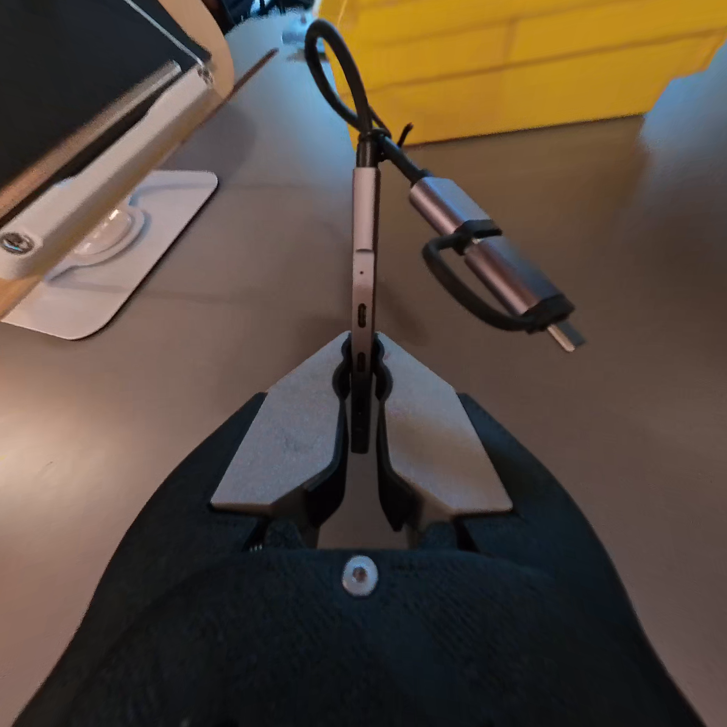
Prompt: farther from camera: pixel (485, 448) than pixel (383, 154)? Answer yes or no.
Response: No.

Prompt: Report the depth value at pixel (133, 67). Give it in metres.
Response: 0.219

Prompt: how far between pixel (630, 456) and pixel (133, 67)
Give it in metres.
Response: 0.399

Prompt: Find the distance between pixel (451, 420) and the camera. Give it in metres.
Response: 0.085

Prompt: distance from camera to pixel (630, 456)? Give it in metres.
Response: 0.150

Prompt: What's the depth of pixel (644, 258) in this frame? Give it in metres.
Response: 0.201

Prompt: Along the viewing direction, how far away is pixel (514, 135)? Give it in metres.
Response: 0.287

